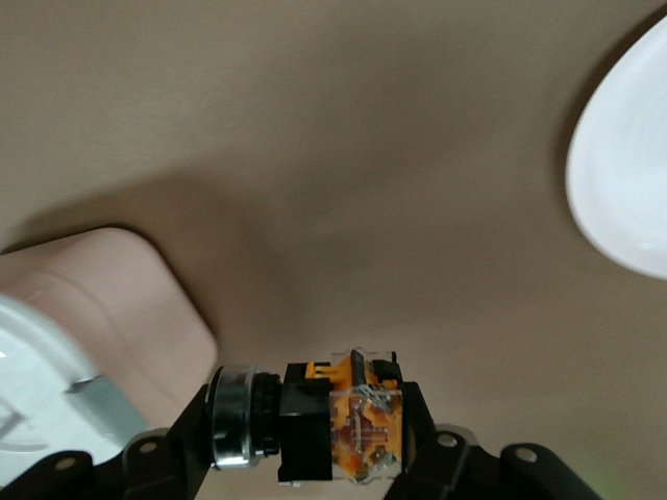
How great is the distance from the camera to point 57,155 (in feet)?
1.212

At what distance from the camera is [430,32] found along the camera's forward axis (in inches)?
9.59

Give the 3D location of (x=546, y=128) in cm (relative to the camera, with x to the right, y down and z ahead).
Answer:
(13.5, -7.9, 25.6)

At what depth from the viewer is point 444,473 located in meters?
0.095

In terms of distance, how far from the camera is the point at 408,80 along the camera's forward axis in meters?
0.262

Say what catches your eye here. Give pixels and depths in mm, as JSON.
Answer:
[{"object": "plate shows", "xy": [624, 176], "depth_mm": 253}, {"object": "orange switch", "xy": [349, 422], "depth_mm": 131}]

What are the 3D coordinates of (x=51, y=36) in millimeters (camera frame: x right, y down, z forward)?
(-218, -165, 307)

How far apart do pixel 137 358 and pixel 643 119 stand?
1.317 feet

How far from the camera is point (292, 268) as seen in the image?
1.227 ft

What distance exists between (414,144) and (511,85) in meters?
0.070

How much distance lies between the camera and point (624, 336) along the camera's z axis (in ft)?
1.069

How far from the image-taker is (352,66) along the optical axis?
265 millimetres

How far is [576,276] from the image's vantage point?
307 mm

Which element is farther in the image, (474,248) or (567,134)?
(474,248)

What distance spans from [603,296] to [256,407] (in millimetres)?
295

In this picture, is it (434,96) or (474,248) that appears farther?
(474,248)

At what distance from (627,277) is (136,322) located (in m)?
0.397

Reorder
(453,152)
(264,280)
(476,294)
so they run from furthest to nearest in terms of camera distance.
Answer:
(264,280) > (476,294) > (453,152)
